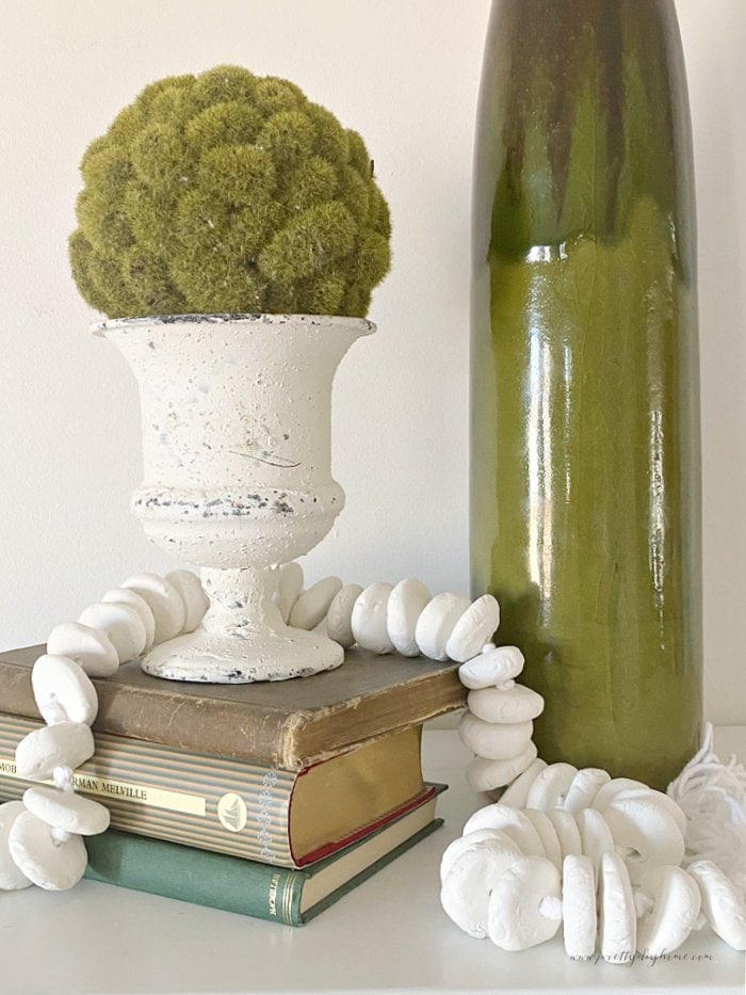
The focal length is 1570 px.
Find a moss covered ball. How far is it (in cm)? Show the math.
Location: (229, 204)
Endpoints: (79, 197), (386, 210)
Apparent span = √((386 − 79)² + (210 − 197)²) = 307 px
Actual span ≈ 12.4 cm
Distance from the camera = focal length × actual span / apparent span = 1570 × 12.4 / 307 = 63.4 cm
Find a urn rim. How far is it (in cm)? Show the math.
Location: (234, 321)
Endpoints: (90, 327), (371, 321)
Apparent span = √((371 − 90)² + (327 − 321)²) = 281 px
Actual span ≈ 11.5 cm
Distance from the camera = focal length × actual span / apparent span = 1570 × 11.5 / 281 = 64.3 cm
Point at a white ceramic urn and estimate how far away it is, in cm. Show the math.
Location: (239, 475)
Endpoints: (229, 315), (242, 679)
Apparent span = √((242 − 229)² + (679 − 315)²) = 364 px
Actual span ≈ 15.4 cm
Distance from the camera = focal length × actual span / apparent span = 1570 × 15.4 / 364 = 66.4 cm
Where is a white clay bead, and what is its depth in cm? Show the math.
Location: (616, 911)
Endpoints: (611, 852), (620, 963)
Apparent span = √((620 − 611)² + (963 − 852)²) = 111 px
Actual span ≈ 4.0 cm
Distance from the camera = focal length × actual span / apparent span = 1570 × 4.0 / 111 = 56.6 cm
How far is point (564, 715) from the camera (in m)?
0.709
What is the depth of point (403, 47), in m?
0.863
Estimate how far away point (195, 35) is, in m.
0.867
